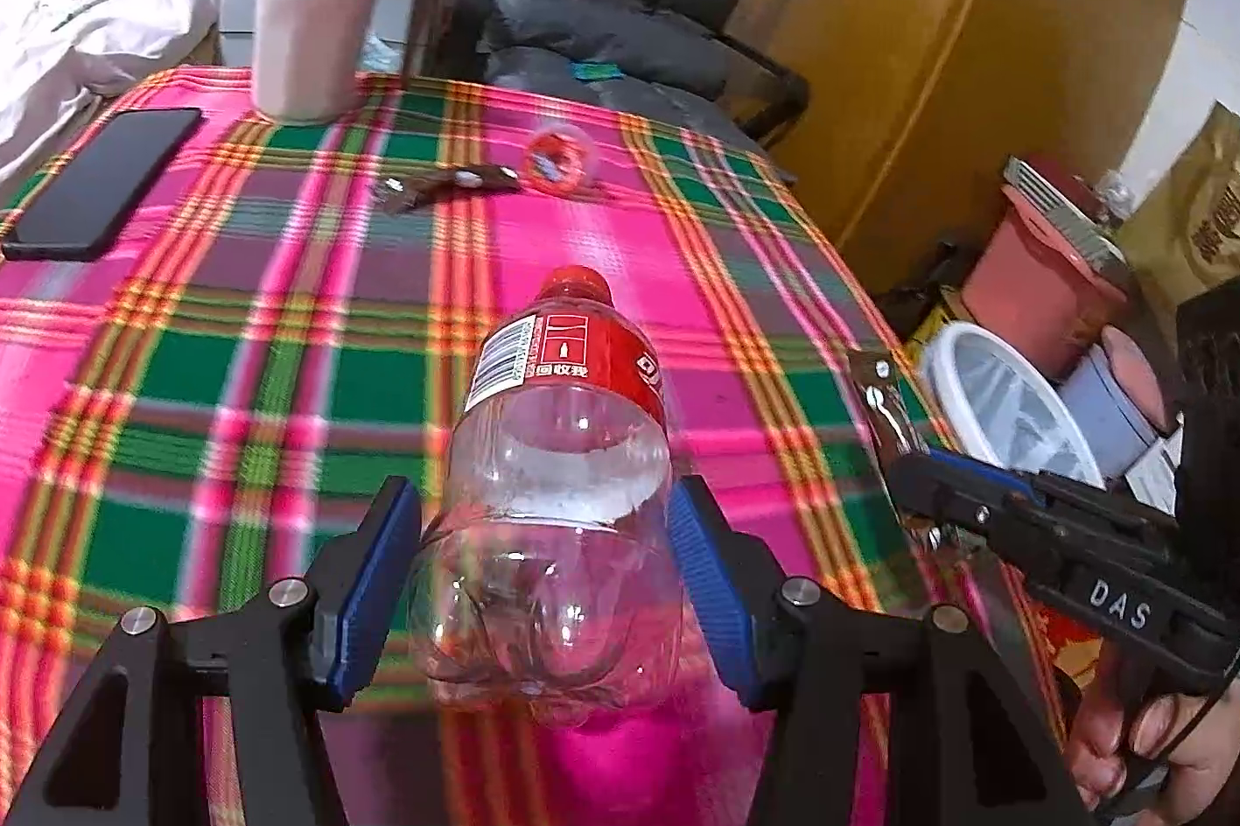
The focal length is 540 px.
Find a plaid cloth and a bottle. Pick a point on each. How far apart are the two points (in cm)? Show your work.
Plaid cloth: at (157, 422), depth ≈ 14.8 cm
Bottle: at (545, 580), depth ≈ 9.9 cm
Difference across the image ≈ 13.5 cm
Depth difference = 14.8 − 9.9 = 4.9 cm
Total distance = √(difference across the image² + depth difference²) = √(13.5² + 4.9²) = 14.4 cm
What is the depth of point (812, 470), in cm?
21.2
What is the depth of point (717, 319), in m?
0.27
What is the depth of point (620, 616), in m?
0.10
